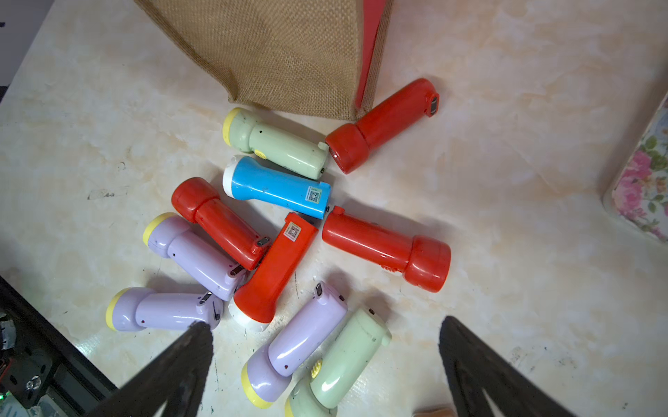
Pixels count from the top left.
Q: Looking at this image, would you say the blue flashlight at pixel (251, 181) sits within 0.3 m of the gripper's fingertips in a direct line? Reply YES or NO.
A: YES
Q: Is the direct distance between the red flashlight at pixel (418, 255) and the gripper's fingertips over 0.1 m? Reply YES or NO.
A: YES
